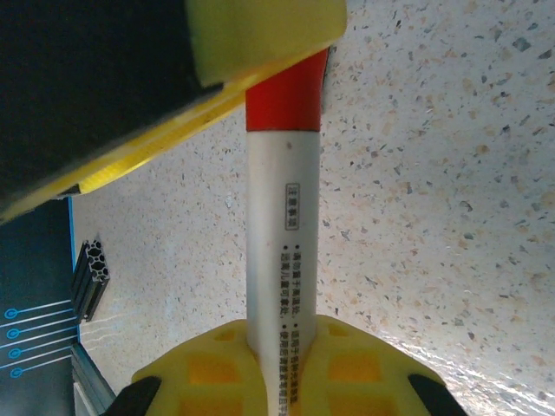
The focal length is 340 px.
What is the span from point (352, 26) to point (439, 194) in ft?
0.267

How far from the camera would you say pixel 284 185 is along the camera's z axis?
6.4cm

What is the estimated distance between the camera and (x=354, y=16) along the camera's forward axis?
144mm

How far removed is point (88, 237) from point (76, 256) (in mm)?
102

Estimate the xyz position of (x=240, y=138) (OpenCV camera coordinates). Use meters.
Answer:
(-0.023, -0.045, 0.208)

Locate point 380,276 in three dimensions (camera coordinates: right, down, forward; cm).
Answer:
(4.3, 2.7, 14.4)

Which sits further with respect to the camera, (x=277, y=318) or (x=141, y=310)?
(x=141, y=310)

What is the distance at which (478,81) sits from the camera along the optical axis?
0.366ft

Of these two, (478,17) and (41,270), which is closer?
(478,17)

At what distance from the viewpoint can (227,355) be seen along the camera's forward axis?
7.1cm

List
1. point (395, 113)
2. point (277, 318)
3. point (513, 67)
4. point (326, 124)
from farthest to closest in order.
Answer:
1. point (326, 124)
2. point (395, 113)
3. point (513, 67)
4. point (277, 318)

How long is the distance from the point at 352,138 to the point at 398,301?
0.072m

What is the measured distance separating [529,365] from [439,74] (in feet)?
0.333

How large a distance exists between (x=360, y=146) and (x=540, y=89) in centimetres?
6.4

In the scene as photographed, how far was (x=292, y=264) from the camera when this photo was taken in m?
0.068

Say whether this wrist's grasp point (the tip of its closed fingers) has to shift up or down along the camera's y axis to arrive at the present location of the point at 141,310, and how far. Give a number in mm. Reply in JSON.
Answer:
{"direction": "down", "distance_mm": 70}

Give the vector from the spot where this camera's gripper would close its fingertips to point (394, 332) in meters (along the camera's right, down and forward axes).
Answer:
(0.047, 0.016, 0.048)

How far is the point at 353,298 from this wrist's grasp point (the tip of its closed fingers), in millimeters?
71

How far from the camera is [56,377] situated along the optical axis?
0.640 m

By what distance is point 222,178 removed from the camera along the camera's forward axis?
22.6 cm

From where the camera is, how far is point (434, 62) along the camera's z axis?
4.78 inches

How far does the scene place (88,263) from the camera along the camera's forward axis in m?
0.438

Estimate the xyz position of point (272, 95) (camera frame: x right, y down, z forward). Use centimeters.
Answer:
(-0.1, -2.1, 6.0)

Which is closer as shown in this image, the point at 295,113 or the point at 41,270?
the point at 295,113

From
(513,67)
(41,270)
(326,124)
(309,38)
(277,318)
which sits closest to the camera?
(309,38)

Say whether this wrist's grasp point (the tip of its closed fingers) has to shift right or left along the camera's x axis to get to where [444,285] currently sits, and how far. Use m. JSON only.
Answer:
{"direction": "right", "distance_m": 0.060}

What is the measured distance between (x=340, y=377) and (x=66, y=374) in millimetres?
773
